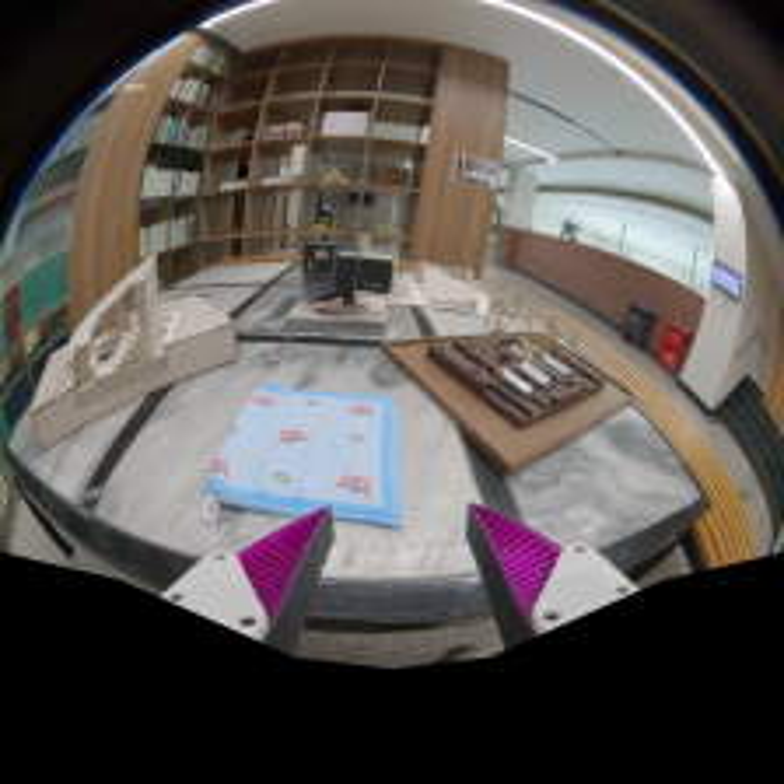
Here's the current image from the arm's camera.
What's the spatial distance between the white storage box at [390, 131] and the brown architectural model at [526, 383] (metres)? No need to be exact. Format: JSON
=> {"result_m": 3.03}
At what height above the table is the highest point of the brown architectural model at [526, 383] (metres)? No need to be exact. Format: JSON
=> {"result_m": 0.05}
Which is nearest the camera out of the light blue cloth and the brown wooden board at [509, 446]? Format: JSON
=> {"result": "light blue cloth"}
